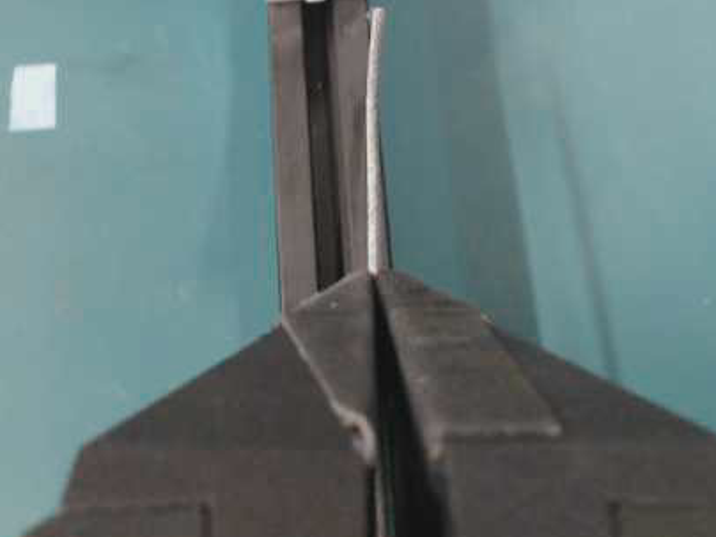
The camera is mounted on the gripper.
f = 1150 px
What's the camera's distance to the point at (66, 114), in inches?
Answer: I'd estimate 10.3 in.
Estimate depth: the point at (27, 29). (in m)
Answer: Somewhere near 0.272 m.
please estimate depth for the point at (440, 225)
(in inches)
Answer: 9.5 in or so.
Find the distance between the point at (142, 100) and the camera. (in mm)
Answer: The depth is 260 mm.
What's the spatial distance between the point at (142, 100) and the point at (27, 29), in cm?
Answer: Around 3.7 cm, point to point.
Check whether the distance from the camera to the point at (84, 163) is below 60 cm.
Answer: Yes.
